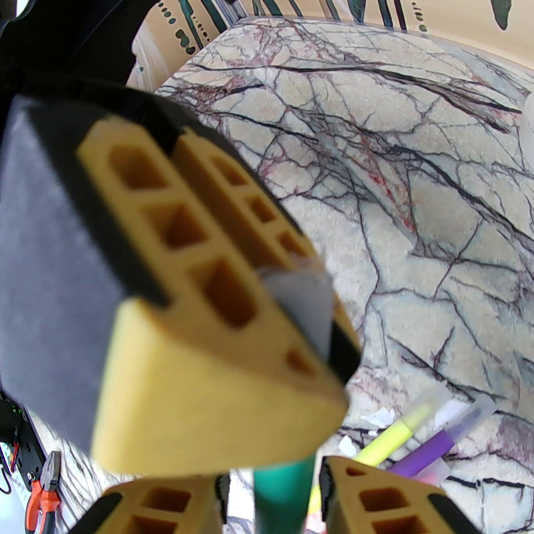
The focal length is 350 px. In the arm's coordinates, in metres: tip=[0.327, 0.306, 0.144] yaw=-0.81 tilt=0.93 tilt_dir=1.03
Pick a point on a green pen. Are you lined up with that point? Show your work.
Green pen: at (283, 490)
Spot straight below the gripper: (284, 444)
Error right in the picture ≈ 0.003 m
Error up in the picture ≈ -0.011 m
Picture right, in the arm's axes = (cos(yaw), sin(yaw)) = (cos(-0.81), sin(-0.81)) = (0.689, -0.724)
Picture up, in the arm's axes = (-sin(yaw), cos(yaw)) = (0.724, 0.689)
Move = error right × picture right + error up × picture up = 0.003 × (0.689, -0.724) + (-0.011) × (0.724, 0.689) = (-0.006, -0.010) m
Target = tip + move = (0.327, 0.306) + (-0.006, -0.010) = (0.321, 0.296) m
Distance to move = √((-0.006)² + (-0.010)²) = 0.012 m
Lined up (within 0.02 m)? 0.012 < 0.02, so yes
